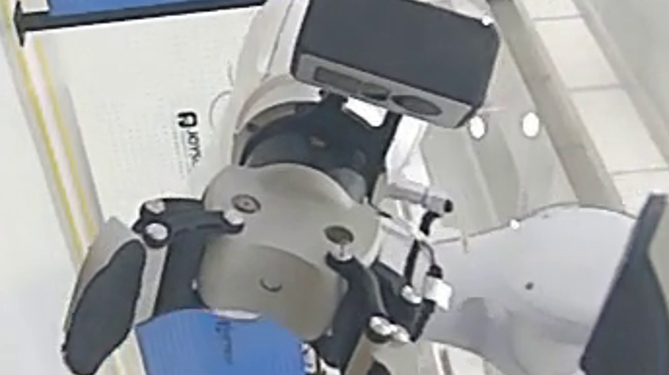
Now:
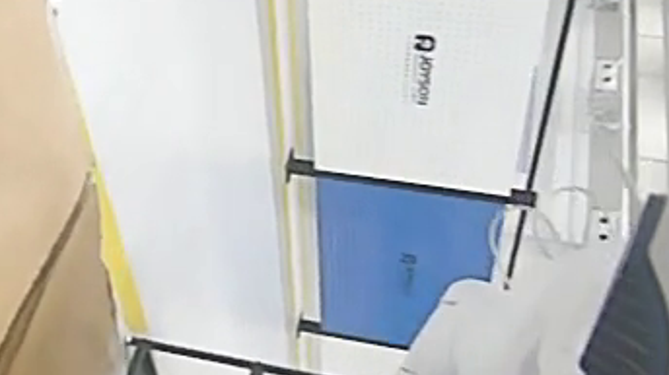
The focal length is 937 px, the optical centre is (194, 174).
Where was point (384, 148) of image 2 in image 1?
hidden
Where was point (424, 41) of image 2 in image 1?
[187, 118]
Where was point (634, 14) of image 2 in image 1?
hidden
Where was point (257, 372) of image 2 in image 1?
out of view
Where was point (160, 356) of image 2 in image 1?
out of view
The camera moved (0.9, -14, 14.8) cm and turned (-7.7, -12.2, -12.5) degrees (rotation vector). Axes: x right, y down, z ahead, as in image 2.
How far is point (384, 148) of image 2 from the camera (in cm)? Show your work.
Match in image 1: hidden, so can't triangulate
Depth by eye ≈ 418.6 cm
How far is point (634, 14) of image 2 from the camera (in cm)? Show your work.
Match in image 1: hidden, so can't triangulate
Depth by eye ≈ 644.5 cm
